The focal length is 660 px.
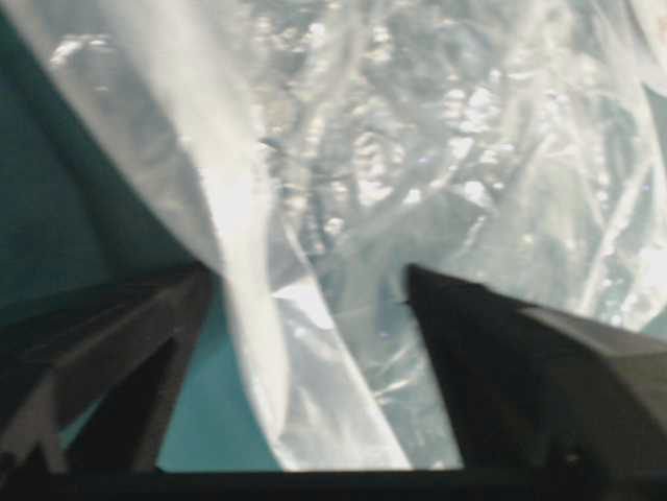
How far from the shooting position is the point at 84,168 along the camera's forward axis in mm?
138

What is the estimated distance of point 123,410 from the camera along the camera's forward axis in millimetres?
128

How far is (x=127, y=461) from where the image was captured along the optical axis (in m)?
0.12

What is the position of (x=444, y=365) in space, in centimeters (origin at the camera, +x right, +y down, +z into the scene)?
(2.5, 2.4, 13.6)

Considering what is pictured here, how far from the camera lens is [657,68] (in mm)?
316

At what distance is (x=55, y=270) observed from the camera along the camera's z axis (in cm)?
15.1

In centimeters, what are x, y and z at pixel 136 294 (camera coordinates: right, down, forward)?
(-3.4, 0.9, 12.1)

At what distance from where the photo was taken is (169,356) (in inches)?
5.53

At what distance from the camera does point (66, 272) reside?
0.510ft

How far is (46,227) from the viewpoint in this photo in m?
0.13

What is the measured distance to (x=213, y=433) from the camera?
16.8 cm

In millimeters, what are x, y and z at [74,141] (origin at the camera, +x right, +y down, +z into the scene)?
(-51, -22, 136)
